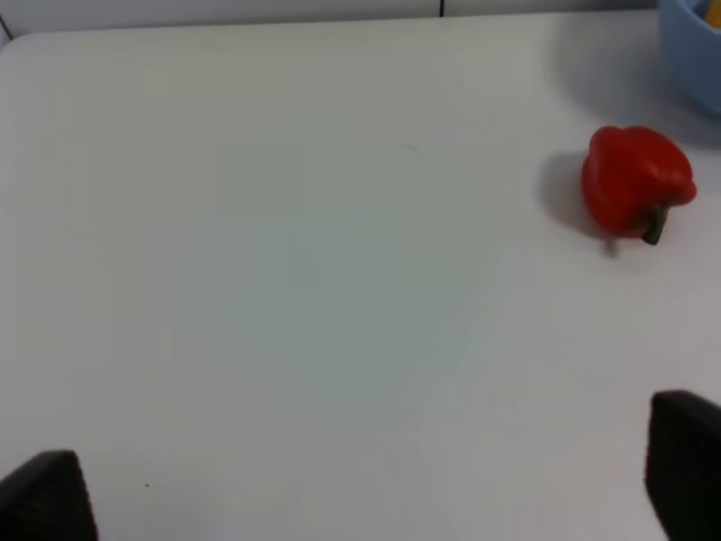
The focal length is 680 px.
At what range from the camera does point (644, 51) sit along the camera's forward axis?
61.5cm

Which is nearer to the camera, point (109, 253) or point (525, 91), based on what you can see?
point (109, 253)

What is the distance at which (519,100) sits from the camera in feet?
1.896

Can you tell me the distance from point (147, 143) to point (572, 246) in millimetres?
342

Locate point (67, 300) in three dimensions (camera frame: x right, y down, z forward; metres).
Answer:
(-0.195, 0.022, 0.461)

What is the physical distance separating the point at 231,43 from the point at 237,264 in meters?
0.270

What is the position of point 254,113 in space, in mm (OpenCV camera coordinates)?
(-89, -130, 581)

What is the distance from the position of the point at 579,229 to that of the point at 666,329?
9.2cm

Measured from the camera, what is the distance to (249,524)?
0.364m

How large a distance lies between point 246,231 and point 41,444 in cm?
19.1

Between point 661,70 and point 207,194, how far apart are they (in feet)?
1.311

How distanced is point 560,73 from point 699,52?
13.9cm

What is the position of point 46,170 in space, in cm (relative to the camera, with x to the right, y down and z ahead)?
(-24.4, -7.5, 54.1)

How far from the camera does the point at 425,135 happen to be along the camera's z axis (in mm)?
555

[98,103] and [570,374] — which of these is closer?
[570,374]

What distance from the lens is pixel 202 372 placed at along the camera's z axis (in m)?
0.424

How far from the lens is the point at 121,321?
451mm

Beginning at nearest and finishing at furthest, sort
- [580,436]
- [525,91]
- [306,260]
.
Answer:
[580,436] → [306,260] → [525,91]

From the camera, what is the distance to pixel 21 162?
547mm

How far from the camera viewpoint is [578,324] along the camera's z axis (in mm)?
437

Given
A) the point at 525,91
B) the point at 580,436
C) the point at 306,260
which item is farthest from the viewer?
the point at 525,91

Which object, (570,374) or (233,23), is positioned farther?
(233,23)

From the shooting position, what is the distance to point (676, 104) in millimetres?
566
